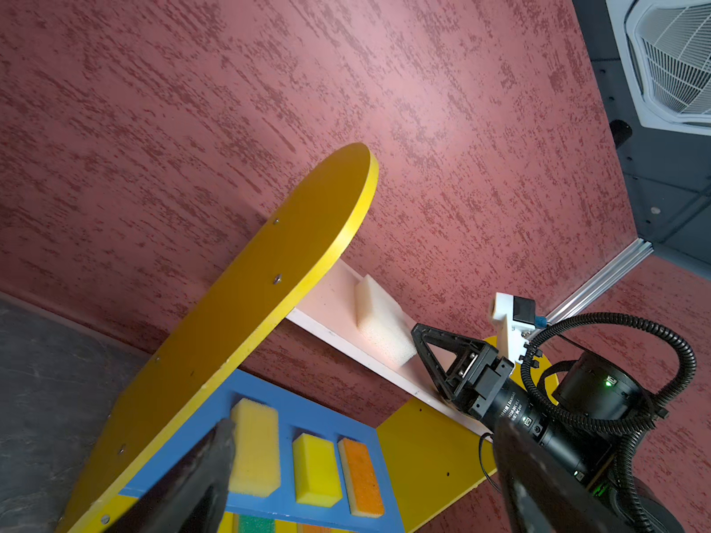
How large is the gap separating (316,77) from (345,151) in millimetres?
188

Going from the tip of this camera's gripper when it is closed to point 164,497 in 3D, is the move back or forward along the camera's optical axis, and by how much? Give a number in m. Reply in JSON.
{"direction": "back", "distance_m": 0.027}

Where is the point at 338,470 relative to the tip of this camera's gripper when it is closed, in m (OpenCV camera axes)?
(-0.031, 0.293, 0.450)

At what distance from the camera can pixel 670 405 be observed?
24.58 inches

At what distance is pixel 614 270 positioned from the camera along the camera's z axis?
79.9cm

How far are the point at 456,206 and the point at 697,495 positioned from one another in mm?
673

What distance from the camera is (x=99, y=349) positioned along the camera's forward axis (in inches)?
21.16

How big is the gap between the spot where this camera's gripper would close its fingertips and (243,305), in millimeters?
240

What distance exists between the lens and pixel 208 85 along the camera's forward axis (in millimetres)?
430

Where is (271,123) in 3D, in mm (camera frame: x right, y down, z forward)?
(-129, -206, 466)

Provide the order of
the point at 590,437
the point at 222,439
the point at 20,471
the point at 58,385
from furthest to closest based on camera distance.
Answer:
the point at 58,385 > the point at 20,471 > the point at 590,437 > the point at 222,439

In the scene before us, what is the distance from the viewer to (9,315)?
0.475 meters

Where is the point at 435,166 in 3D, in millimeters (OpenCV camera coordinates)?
(149, -174, 551)

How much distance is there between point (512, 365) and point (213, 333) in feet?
1.028

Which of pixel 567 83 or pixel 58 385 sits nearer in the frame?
pixel 58 385

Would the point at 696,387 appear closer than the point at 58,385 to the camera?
No

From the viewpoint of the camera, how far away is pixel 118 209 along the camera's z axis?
48.3cm

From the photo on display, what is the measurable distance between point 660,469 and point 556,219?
1.692 feet

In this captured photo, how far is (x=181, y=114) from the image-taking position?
439 mm

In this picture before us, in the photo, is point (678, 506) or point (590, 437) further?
point (678, 506)

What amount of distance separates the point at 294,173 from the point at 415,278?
0.331 meters

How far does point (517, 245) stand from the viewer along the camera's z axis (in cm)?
69.1

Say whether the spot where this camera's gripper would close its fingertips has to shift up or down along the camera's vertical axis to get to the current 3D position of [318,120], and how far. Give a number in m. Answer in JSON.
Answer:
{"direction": "up", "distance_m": 0.267}

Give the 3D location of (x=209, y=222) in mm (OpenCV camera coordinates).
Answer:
(-248, -71, 520)

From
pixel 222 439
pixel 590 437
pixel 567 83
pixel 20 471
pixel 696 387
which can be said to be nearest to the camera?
pixel 222 439

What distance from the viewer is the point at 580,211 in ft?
2.244

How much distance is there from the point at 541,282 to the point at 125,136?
91.4 centimetres
